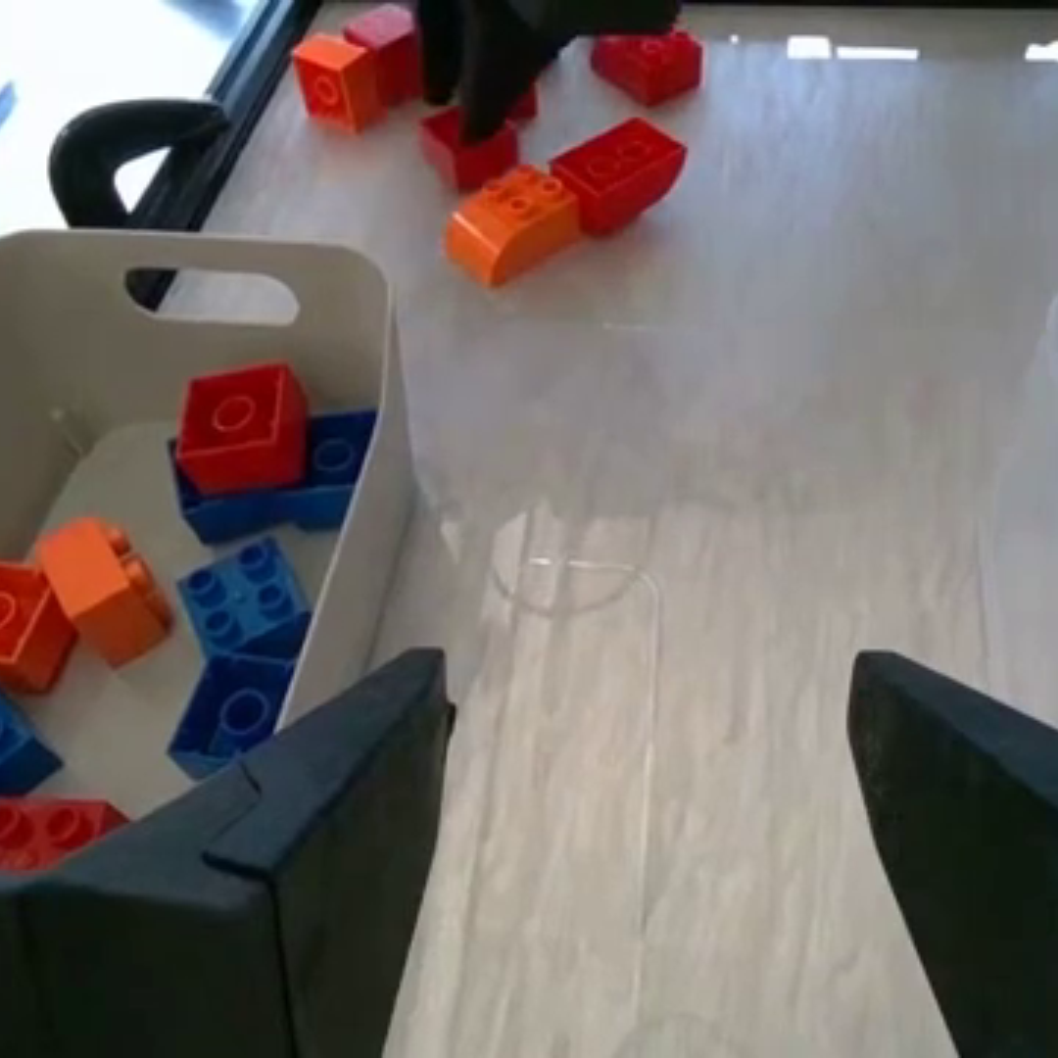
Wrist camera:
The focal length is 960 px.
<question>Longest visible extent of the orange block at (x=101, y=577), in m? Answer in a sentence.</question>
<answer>Measured along its longest side, the orange block at (x=101, y=577) is about 0.043 m.</answer>
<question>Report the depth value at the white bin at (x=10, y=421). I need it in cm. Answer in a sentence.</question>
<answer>The white bin at (x=10, y=421) appears at a camera distance of 30.4 cm.</answer>
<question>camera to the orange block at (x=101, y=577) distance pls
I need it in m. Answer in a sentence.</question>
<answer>The orange block at (x=101, y=577) lies at roughly 0.271 m from the camera.</answer>
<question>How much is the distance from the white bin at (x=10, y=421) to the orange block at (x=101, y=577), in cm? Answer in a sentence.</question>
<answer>The segment joining the white bin at (x=10, y=421) and the orange block at (x=101, y=577) has a length of 7.4 cm.</answer>
